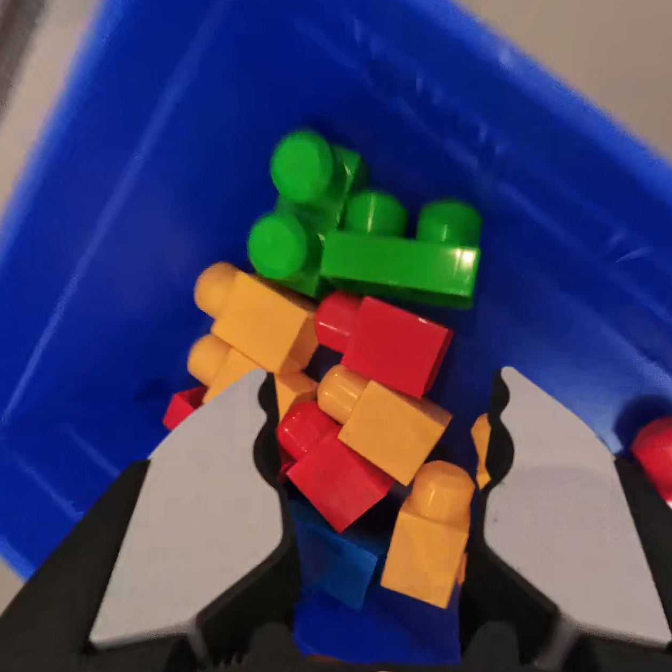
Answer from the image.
farther object (the spot at pixel <118, 436> | the spot at pixel <519, 273>): the spot at pixel <118, 436>
farther object (the spot at pixel <200, 346> | the spot at pixel <223, 395>): the spot at pixel <200, 346>
farther object (the spot at pixel <170, 357> | the spot at pixel <342, 191>): the spot at pixel <170, 357>
measured distance the spot at pixel <342, 191> to the spot at pixel <487, 329>: 8.7cm
the spot at pixel <487, 329> distance from viewpoint: 19.4cm
direct distance the spot at pixel <519, 273>–the spot at pixel <200, 346>: 15.0cm
